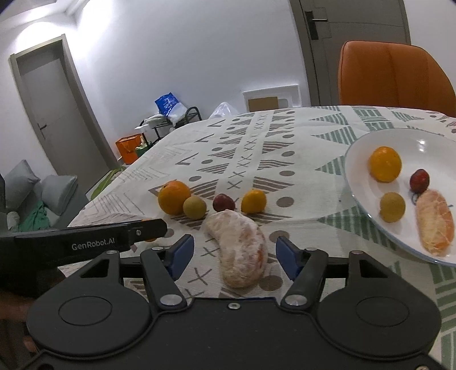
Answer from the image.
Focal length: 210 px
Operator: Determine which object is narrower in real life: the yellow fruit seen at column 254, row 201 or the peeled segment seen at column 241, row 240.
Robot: yellow fruit
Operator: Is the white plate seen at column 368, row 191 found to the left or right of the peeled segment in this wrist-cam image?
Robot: right
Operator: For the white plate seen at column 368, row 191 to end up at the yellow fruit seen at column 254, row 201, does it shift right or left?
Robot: left
